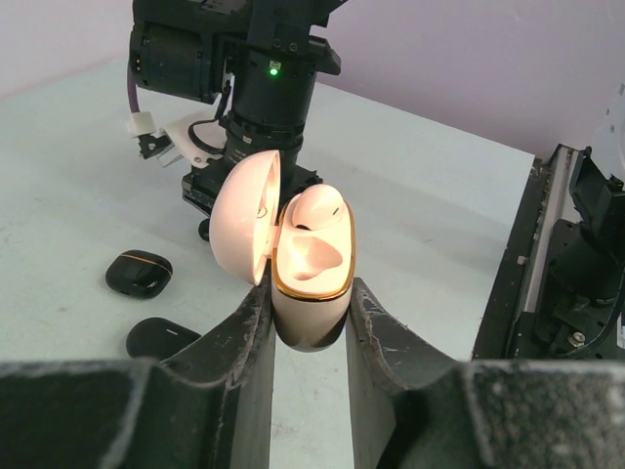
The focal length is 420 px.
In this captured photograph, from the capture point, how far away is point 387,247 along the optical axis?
1.480 ft

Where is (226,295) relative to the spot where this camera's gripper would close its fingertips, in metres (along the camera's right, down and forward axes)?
(-0.080, 0.038, 0.237)

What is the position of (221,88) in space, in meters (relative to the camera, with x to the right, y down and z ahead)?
(-0.063, -0.101, 0.293)

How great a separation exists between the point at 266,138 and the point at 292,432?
8.37 inches

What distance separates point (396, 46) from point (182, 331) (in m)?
0.58

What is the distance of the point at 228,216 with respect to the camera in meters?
0.10

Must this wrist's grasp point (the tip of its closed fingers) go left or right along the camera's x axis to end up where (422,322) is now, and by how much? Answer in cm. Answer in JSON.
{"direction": "right", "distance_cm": 10.0}

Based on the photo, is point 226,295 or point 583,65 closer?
point 226,295

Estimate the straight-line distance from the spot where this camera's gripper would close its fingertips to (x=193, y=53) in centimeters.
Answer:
19.8

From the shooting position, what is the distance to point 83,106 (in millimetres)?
611

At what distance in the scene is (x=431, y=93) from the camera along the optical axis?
703mm

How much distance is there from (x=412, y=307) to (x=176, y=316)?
0.21 meters

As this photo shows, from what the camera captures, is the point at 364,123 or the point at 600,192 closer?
the point at 600,192

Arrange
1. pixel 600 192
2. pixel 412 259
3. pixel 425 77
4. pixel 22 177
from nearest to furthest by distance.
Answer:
pixel 600 192 < pixel 412 259 < pixel 22 177 < pixel 425 77

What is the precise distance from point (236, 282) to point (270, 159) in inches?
11.50

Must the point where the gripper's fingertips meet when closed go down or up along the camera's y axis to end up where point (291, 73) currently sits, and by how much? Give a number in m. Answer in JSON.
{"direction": "up", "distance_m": 0.124}

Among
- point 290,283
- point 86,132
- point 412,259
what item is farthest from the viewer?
point 86,132

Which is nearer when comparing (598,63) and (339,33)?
(598,63)

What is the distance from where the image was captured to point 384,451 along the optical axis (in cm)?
6.2

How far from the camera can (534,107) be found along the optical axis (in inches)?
25.20

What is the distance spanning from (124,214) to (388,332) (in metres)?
0.42

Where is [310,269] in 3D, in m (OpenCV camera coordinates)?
(-0.001, 0.009, 0.113)

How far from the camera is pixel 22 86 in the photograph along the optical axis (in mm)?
630

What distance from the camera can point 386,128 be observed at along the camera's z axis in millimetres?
644

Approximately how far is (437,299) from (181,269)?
0.25m

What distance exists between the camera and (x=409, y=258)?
1.452 feet

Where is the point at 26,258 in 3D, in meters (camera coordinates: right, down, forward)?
(-0.269, 0.023, 0.399)
